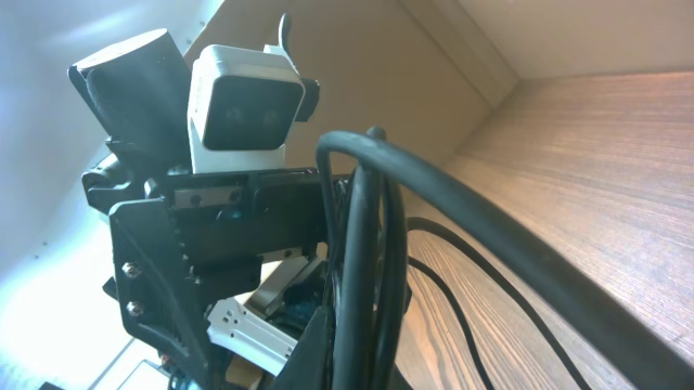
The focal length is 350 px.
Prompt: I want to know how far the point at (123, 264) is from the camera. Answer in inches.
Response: 5.6 in, roughly.

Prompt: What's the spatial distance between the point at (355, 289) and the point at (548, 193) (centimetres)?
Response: That's roughly 68.1 cm.

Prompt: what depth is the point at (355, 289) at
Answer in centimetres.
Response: Looks like 7.4 cm.

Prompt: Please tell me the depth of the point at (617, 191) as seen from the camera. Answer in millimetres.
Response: Its depth is about 532 mm.

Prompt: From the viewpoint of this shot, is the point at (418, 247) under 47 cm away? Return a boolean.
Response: false

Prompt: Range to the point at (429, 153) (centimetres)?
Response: Approximately 104.9 cm.

